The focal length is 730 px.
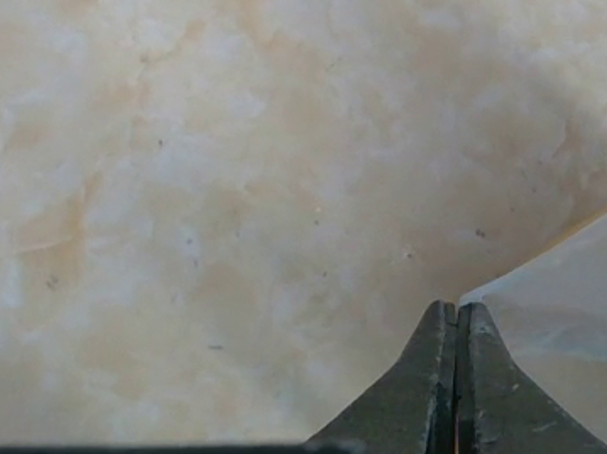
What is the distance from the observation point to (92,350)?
382 mm

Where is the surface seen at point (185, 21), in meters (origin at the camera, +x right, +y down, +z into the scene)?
(-0.062, -0.113, 0.422)

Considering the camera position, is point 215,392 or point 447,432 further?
point 215,392

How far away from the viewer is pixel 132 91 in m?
0.411

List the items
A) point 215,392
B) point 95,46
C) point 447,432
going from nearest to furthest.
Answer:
point 447,432
point 215,392
point 95,46

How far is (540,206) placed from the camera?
420 millimetres

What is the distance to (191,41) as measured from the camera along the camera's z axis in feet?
1.378

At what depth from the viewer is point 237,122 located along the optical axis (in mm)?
413

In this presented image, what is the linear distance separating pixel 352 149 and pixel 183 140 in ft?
0.295

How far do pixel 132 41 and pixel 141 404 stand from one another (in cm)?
19.0

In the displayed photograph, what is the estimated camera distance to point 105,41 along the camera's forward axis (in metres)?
0.415

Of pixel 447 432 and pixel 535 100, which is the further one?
pixel 535 100

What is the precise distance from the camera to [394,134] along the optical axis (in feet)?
1.379

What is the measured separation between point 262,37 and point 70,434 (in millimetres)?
228

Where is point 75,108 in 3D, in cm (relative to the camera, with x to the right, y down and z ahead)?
(-11.4, -6.1, 40.6)

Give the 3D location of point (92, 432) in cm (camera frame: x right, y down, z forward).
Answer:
(-9.7, 9.8, 37.4)

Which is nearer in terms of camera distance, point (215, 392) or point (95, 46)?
point (215, 392)

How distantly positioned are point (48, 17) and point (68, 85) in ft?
0.127

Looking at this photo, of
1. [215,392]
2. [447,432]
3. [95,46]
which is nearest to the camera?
[447,432]

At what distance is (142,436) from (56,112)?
0.556ft

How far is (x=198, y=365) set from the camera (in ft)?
1.261

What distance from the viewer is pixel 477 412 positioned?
89mm

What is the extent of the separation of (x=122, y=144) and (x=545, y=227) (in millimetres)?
238
